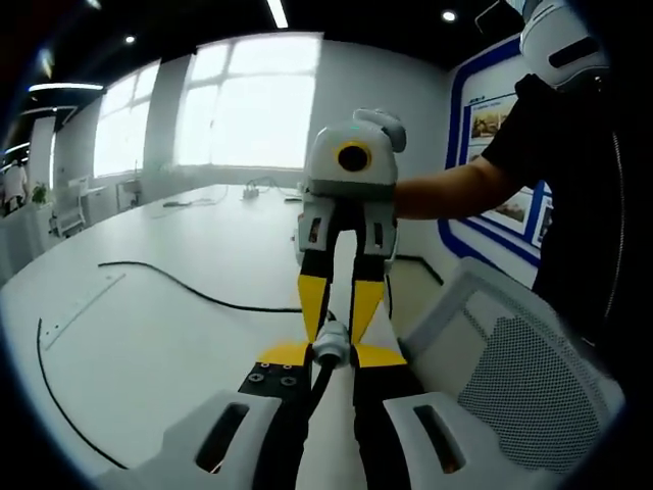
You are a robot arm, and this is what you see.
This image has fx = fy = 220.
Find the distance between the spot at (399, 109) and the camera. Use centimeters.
~194.1 centimeters
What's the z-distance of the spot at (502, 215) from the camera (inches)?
~50.0 inches
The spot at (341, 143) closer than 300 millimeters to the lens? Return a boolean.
True
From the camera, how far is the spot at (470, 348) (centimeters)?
~20.5 centimeters
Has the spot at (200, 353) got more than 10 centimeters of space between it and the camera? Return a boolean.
True
